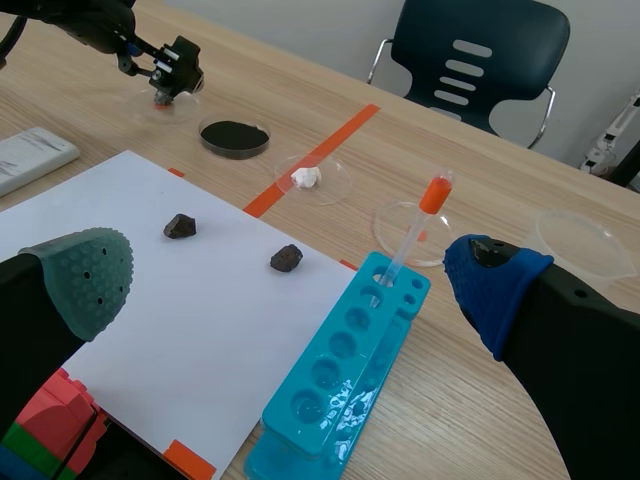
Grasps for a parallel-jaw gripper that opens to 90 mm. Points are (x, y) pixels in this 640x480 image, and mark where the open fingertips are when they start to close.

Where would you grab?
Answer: [[287, 168], [322, 195]]

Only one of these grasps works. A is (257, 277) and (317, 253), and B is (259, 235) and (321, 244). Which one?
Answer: A

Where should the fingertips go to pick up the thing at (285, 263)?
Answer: [[261, 266], [310, 257]]

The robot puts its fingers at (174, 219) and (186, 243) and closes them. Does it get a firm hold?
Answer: Yes

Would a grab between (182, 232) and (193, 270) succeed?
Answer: No

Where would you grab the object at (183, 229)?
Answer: [[175, 210], [188, 253]]

